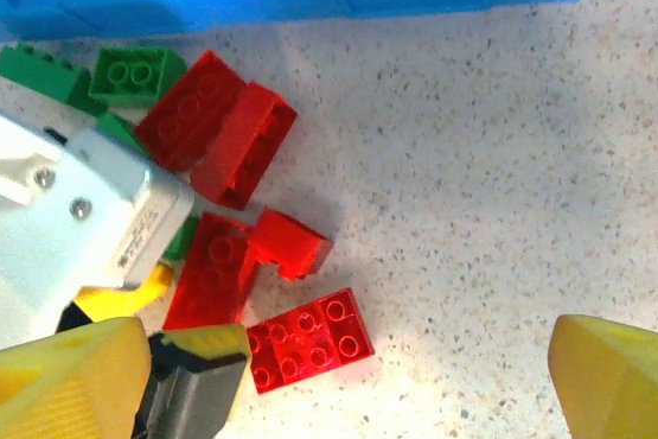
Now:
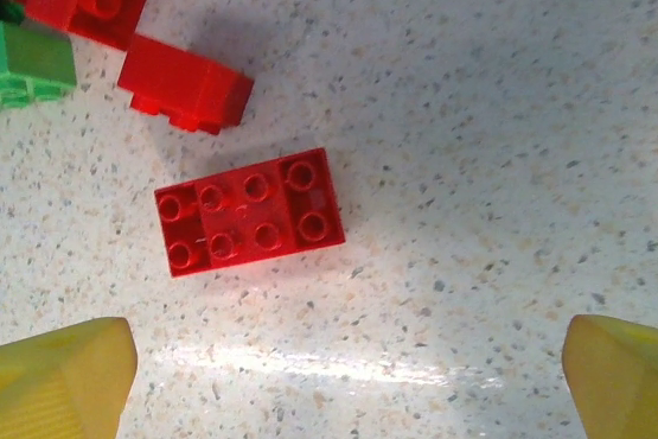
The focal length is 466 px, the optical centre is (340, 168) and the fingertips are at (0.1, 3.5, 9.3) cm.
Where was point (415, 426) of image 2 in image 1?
out of view
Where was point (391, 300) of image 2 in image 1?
[428, 422]
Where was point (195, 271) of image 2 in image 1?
[273, 388]
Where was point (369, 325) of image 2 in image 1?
out of view
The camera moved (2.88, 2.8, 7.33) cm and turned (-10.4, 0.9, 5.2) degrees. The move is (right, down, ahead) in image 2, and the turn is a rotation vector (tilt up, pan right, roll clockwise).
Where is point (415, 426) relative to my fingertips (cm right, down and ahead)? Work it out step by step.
In image 1: out of view, so can't triangulate
Depth by eye ≈ 16.0 cm
Right of the camera = (x - centre x) * depth / focal length = (415 - 340) * 16.0 / 466 = 2.6 cm
Down from the camera = (y - centre y) * depth / focal length = (426 - 168) * 16.0 / 466 = 8.9 cm
From the fingertips = (right, down, depth) - fingertips = (2.6, 8.9, 16.0) - (0.1, 3.5, 9.3) = (2.5, 5.4, 6.7) cm
Would the fingertips close on that exact spot? no
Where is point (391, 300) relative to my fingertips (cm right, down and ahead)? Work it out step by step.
In image 1: (428, 422)
Lens distortion: small
With the camera's turn undone = (428, 422) rotated by (10.4, -0.9, -5.2) degrees = (431, 313)
Disparity in x = 431 - 391 = 40 px
Pixels from centre = 431 - 340 = 91 px
Depth = (focal length * move right - pixels from centre * move ahead) / disparity = (466 * 2.88 - 91 * 7.33) / 40 = (1342.08 - 667.03) / 40 = 675.05 / 40 = 16.9 cm
Right of the camera = (x - centre x) * depth / focal length = (391 - 340) * 16.9 / 466 = 1.8 cm
Down from the camera = (y - centre y) * depth / focal length = (300 - 168) * 16.9 / 466 = 4.8 cm
From the fingertips = (right, down, depth) - fingertips = (1.8, 4.8, 16.9) - (0.1, 3.5, 9.3) = (1.7, 1.3, 7.6) cm
Would the fingertips close on that exact spot? no
